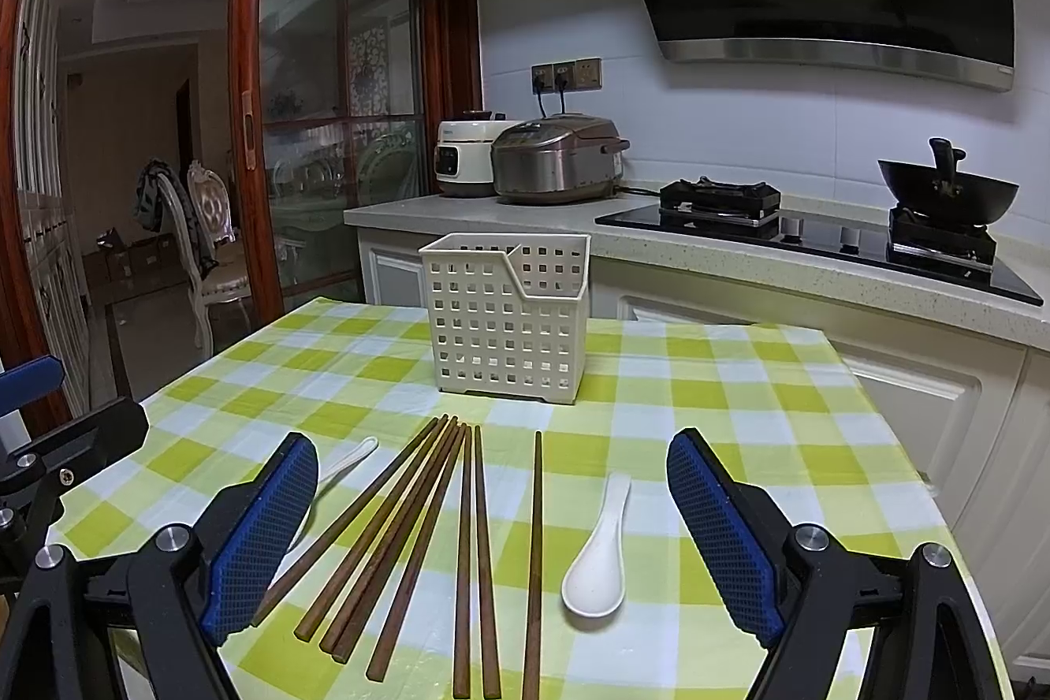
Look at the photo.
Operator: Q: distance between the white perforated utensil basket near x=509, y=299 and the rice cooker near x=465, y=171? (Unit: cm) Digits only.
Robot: 96.9
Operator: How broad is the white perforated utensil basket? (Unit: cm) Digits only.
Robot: 14.8
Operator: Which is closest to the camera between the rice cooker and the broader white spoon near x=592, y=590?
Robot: broader white spoon
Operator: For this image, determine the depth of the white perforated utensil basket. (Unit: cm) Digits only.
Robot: 43.3
